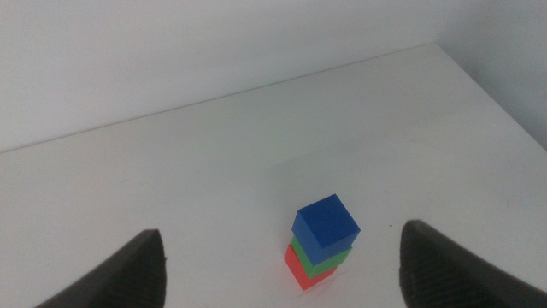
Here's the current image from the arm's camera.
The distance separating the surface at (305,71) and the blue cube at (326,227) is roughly 42.5 cm.
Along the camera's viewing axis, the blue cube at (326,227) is 41.6 cm out.
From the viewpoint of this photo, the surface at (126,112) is 65.5 cm away.
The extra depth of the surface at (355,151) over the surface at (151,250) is 59.1 cm.
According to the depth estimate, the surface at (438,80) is 82.9 cm from the camera.
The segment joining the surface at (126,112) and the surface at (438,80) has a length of 63.2 cm.
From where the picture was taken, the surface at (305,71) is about 76.5 cm away.
